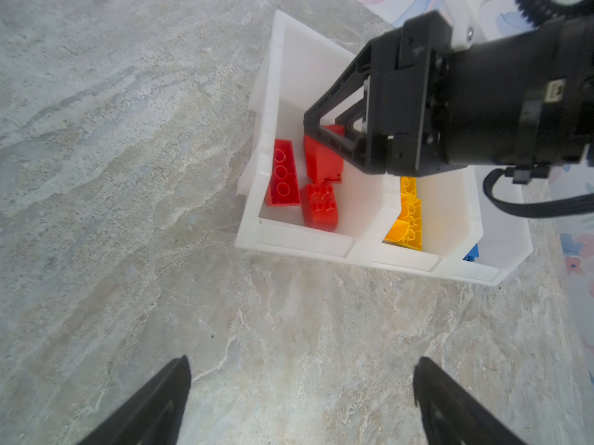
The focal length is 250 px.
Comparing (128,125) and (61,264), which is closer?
(61,264)

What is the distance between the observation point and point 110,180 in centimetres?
20.1

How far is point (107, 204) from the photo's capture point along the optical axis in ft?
0.644

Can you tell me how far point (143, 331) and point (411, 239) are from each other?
279 millimetres

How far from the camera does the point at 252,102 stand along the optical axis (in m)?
0.261

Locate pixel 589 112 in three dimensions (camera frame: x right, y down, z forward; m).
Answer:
(0.114, -0.040, 0.096)

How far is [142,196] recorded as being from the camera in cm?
20.8

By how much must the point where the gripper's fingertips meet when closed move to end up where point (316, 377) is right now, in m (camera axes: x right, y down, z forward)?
(0.017, 0.085, 0.141)

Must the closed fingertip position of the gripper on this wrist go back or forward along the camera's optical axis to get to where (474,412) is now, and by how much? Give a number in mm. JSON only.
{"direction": "back", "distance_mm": 29}

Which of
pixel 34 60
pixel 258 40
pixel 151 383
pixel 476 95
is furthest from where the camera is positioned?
pixel 258 40

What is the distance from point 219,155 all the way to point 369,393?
271mm

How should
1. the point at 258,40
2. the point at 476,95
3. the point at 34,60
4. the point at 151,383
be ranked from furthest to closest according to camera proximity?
the point at 258,40
the point at 34,60
the point at 476,95
the point at 151,383

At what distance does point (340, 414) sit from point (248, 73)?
1.123ft

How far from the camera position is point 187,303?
8.00 inches

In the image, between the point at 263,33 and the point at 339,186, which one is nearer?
the point at 339,186

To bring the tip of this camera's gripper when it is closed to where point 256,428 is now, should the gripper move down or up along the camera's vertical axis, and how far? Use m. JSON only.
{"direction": "down", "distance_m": 0.106}

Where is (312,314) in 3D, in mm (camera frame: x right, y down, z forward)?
(15, 86, 247)

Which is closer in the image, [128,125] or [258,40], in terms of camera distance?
[128,125]

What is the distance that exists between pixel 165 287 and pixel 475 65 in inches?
9.33

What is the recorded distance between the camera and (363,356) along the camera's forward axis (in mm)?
261

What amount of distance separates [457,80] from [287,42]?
0.161 m

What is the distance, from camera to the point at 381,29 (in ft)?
1.366

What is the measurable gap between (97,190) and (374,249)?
0.778 feet

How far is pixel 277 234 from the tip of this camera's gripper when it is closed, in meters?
0.123

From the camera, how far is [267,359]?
0.219m

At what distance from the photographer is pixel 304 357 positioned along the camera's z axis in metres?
0.234

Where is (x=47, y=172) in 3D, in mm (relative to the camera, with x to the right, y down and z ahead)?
(-180, -34, 185)
